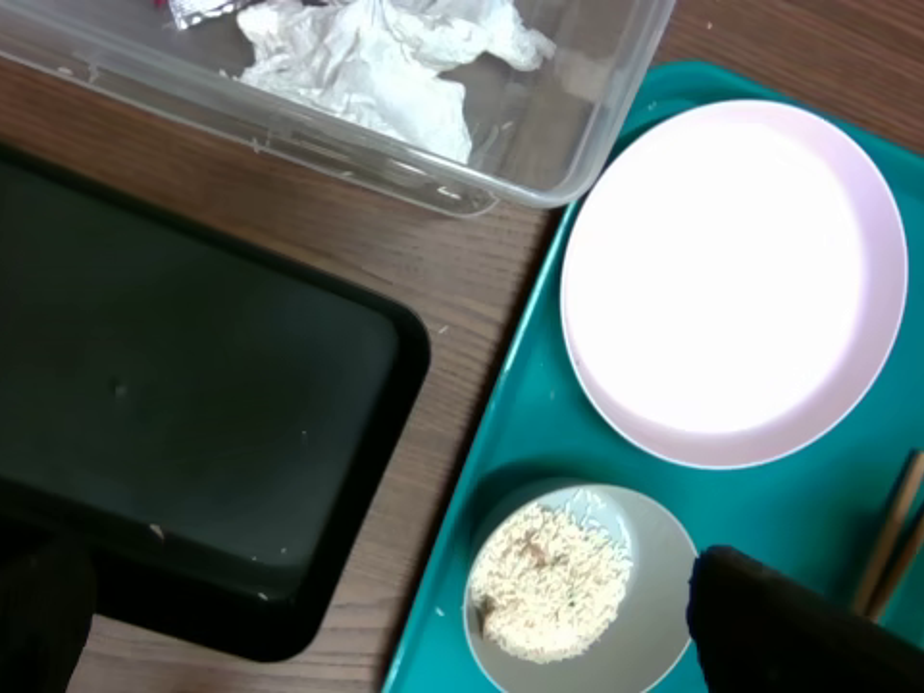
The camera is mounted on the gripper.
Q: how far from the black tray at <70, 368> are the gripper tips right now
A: I estimate 26.8 centimetres.
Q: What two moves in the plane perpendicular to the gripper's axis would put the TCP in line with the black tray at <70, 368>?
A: You'd move 16.1 centimetres left and 7.3 centimetres down.
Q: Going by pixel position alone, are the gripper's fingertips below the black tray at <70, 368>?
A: Yes.
